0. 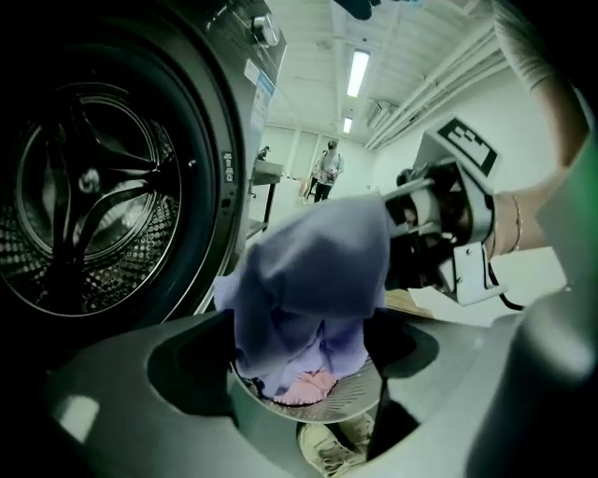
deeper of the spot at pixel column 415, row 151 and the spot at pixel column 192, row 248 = spot at pixel column 415, row 151
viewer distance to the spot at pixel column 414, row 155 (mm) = 1821
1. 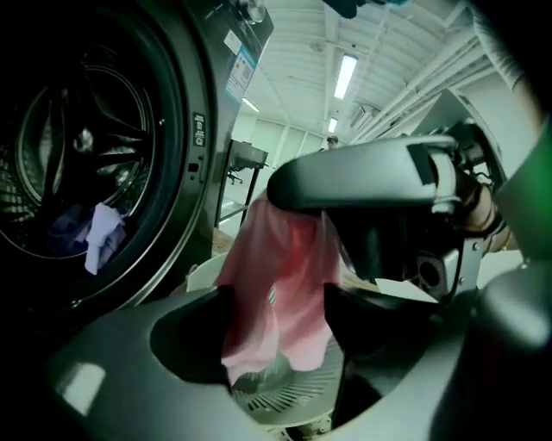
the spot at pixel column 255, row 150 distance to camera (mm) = 802
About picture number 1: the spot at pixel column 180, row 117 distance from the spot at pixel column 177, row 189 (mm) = 116
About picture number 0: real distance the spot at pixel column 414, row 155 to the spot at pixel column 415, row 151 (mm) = 71
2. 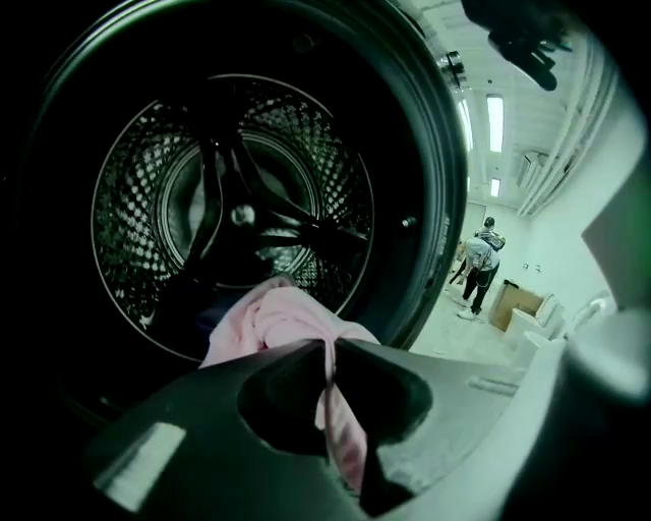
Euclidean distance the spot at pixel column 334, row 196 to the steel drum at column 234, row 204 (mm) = 306
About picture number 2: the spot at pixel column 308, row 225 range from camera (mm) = 551
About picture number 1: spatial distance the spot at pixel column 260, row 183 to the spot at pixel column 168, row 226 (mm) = 3162
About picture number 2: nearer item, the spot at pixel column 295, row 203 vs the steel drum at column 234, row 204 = steel drum at column 234, row 204
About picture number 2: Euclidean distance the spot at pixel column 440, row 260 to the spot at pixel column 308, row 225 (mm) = 452
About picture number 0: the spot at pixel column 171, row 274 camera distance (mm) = 197
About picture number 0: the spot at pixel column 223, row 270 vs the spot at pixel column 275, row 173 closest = spot at pixel column 223, row 270
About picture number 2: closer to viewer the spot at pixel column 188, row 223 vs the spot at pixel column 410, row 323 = spot at pixel column 410, row 323
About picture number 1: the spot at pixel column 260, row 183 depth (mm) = 3185
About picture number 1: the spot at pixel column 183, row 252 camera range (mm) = 247
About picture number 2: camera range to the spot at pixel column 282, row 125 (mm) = 313
